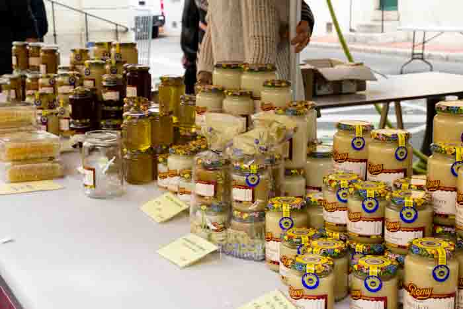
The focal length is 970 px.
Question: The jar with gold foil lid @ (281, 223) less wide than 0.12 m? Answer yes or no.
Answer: yes

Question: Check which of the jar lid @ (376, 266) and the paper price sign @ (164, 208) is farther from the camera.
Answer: the paper price sign

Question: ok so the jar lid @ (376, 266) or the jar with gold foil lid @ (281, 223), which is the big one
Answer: the jar with gold foil lid

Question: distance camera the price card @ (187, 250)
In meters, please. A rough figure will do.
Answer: 1.8 m

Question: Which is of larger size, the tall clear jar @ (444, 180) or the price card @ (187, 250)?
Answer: the tall clear jar

